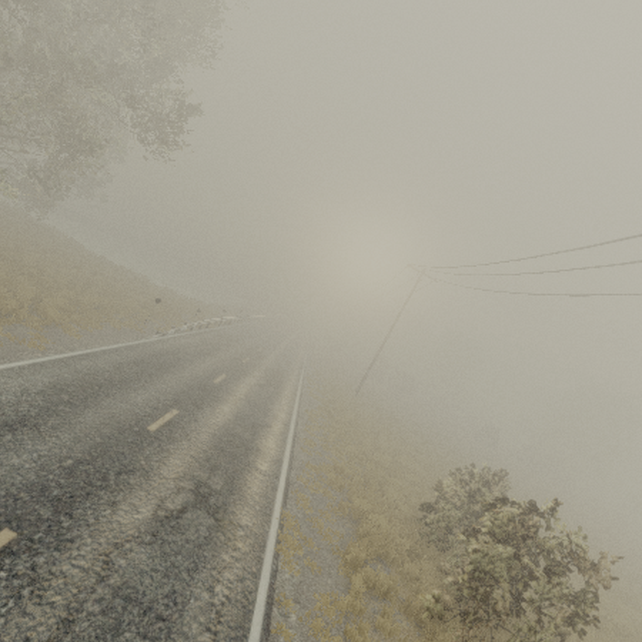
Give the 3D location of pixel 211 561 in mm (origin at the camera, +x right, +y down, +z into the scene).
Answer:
(-1775, 4040, 8312)

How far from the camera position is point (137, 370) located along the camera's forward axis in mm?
16112

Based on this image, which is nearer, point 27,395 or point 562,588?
point 562,588

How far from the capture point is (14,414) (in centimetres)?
974

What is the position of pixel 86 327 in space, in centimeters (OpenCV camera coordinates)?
(-882, 17, 1865)

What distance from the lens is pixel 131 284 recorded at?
32.7 m

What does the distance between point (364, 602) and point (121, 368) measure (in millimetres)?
10147

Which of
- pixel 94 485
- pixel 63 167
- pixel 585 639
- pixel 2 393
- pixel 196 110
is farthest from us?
pixel 63 167

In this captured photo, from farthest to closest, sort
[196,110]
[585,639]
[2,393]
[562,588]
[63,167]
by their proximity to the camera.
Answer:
[63,167] → [196,110] → [585,639] → [2,393] → [562,588]

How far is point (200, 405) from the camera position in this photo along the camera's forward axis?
15638mm

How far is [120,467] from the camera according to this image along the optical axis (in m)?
9.65

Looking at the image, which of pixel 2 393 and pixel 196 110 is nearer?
pixel 2 393

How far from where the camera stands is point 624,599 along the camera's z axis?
63.1ft

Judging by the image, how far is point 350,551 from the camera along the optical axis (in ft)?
35.9

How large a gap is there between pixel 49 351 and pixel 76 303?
7.62 meters

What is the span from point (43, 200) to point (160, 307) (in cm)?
1424

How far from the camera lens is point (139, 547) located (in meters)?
7.71

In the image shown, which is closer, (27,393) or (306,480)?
(27,393)
